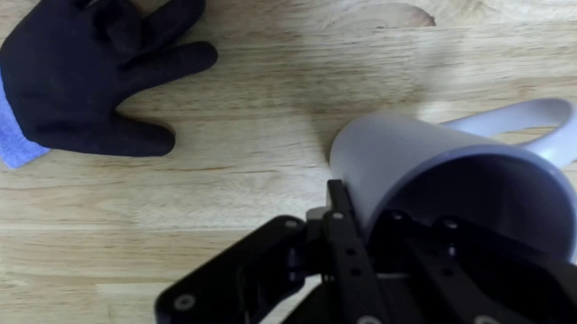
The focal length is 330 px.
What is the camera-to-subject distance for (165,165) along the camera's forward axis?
25.9 centimetres

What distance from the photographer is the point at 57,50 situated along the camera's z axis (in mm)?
214

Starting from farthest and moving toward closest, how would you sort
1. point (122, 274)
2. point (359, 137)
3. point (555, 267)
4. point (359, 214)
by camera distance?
1. point (122, 274)
2. point (359, 137)
3. point (359, 214)
4. point (555, 267)

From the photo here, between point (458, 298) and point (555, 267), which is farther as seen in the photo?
point (555, 267)

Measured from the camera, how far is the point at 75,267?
29.2cm

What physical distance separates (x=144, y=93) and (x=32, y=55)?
0.230 feet

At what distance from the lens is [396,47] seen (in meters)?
0.229

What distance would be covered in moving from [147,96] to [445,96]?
0.217 metres

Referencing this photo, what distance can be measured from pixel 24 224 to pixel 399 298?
1.038ft

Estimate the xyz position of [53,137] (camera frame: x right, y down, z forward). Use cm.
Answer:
(-16.7, -1.8, 23.4)

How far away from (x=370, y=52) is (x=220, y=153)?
0.133 m

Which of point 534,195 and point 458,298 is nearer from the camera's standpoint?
point 458,298

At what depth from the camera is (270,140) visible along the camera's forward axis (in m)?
0.252

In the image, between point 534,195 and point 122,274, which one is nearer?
point 534,195

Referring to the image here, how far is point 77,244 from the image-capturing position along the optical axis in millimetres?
284

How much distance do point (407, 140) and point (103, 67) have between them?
0.197 metres

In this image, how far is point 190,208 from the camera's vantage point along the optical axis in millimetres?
271

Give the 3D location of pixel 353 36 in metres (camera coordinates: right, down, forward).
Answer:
(0.044, -0.088, 0.227)

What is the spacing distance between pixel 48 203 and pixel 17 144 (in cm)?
5.3

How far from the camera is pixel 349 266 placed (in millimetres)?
91

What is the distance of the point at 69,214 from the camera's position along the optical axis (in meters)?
0.274

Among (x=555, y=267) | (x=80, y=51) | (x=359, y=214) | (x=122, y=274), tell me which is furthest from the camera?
(x=122, y=274)

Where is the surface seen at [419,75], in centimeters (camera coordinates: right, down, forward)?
(9.2, -6.3, 23.5)
